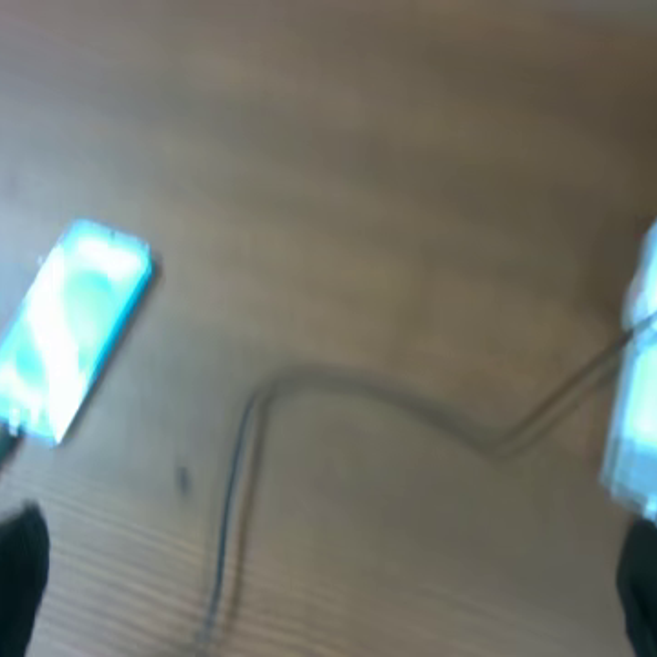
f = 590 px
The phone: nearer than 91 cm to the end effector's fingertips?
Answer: yep
